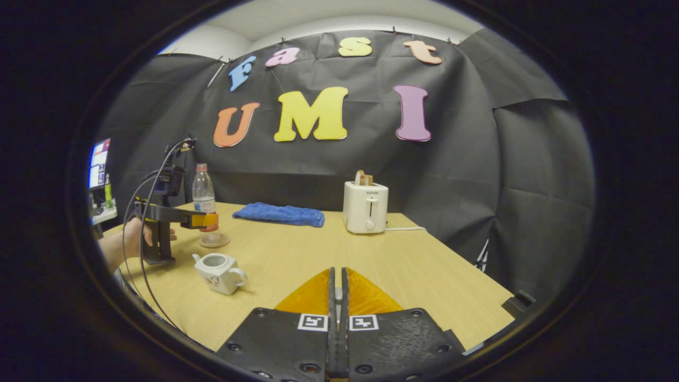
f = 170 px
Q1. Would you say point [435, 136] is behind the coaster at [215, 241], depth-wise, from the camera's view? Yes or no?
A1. Yes.

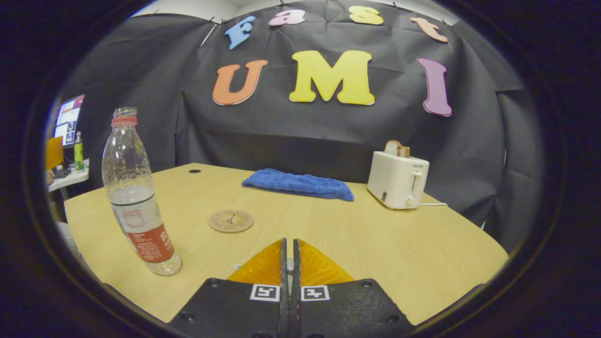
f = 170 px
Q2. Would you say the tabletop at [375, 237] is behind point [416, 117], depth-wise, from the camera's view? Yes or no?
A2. No.

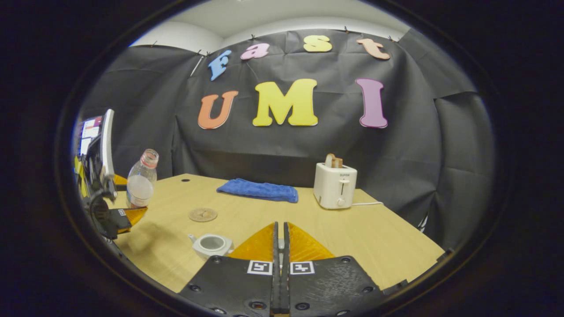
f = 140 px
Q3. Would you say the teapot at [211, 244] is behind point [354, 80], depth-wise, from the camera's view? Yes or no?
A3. No.

